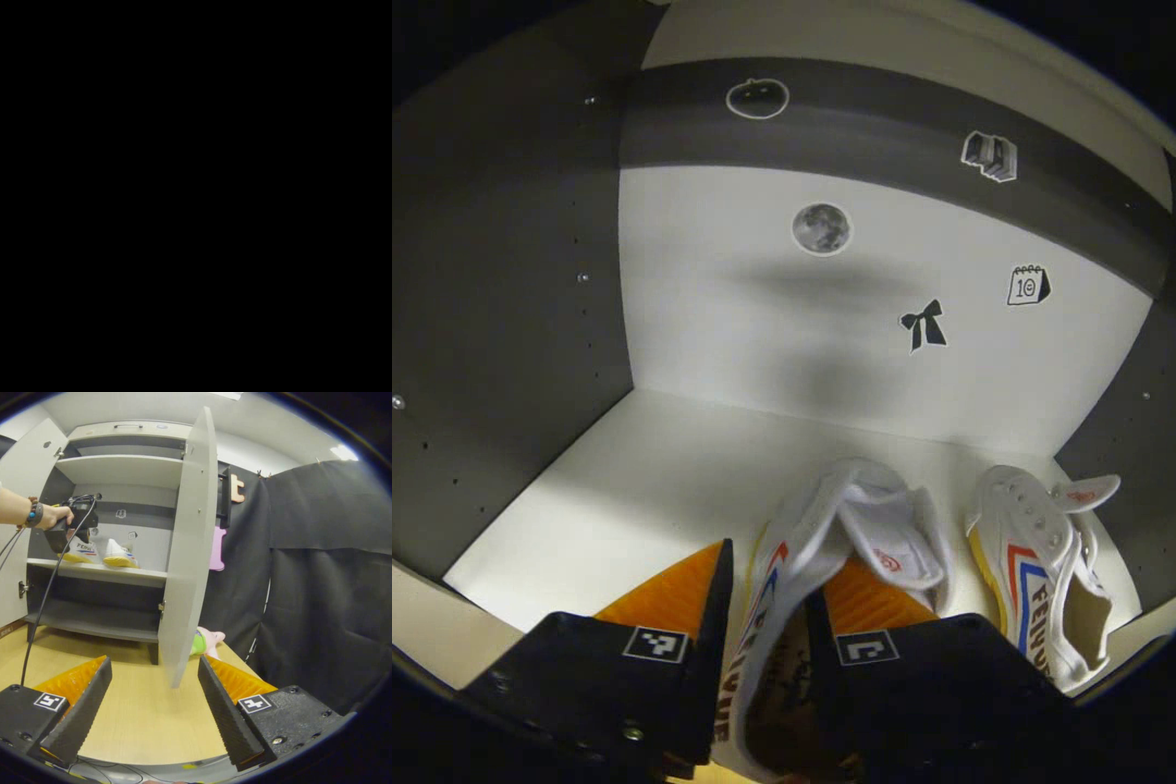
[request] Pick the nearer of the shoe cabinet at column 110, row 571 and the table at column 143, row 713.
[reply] table
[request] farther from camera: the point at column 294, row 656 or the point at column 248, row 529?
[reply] point at column 248, row 529
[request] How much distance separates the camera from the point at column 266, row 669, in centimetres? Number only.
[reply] 109.2
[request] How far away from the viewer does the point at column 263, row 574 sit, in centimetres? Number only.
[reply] 118.1
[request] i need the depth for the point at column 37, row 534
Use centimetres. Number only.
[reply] 37.4
